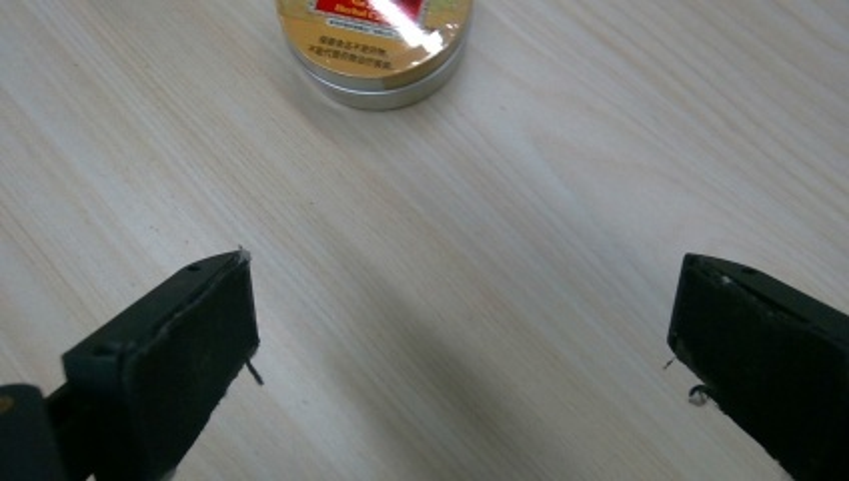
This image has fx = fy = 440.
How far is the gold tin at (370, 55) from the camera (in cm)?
15.5
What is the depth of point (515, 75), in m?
0.170
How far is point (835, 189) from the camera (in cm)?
16.1
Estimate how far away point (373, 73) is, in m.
0.147
